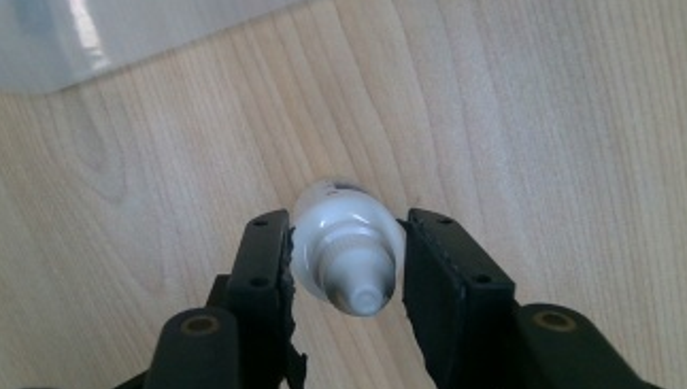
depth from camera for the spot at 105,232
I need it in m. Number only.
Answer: 0.162
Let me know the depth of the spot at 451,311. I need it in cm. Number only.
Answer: 7.5
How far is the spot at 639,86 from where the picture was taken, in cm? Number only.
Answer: 17.4
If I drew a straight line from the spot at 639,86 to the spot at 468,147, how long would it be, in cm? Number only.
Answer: 6.4
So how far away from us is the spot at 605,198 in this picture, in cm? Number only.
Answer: 18.0
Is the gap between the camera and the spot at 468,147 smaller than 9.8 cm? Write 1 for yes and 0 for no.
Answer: 0
